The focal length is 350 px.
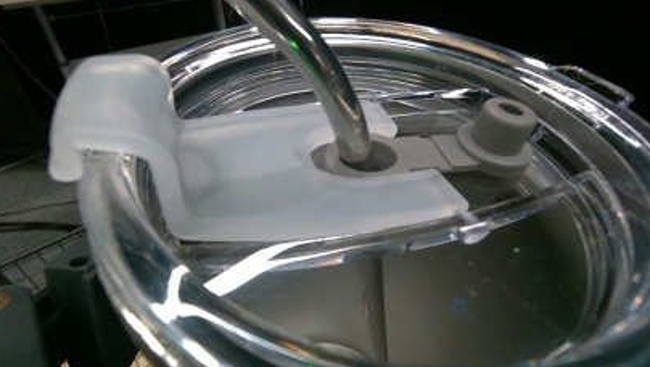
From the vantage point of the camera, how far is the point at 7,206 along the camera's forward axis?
1329 mm

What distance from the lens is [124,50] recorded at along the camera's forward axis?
1.598 m

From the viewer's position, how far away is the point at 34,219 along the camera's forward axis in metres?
1.289

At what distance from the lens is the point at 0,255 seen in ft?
3.775

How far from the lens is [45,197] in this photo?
54.24 inches

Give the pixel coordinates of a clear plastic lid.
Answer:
(382, 230)

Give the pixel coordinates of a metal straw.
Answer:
(309,61)
